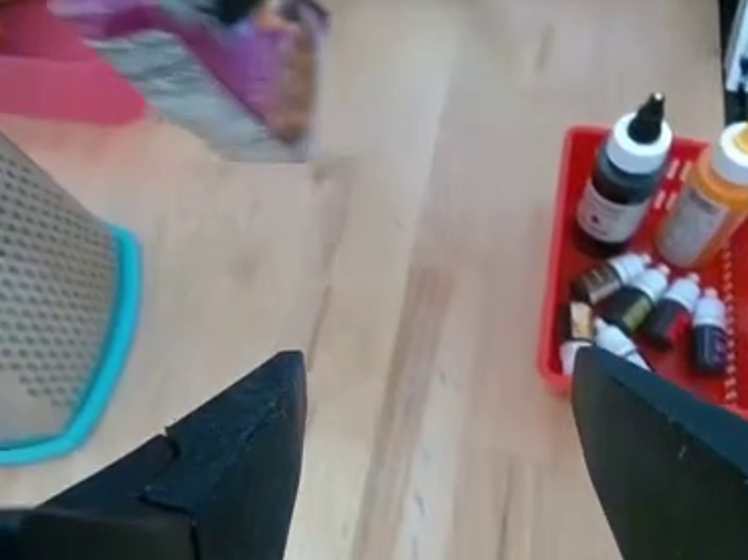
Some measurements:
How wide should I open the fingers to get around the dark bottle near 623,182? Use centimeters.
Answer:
3.1 cm
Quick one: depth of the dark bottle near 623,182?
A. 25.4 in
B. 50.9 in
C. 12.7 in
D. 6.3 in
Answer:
C
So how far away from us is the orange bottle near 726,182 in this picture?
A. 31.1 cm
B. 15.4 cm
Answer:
A
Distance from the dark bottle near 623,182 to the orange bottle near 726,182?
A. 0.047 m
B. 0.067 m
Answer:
A
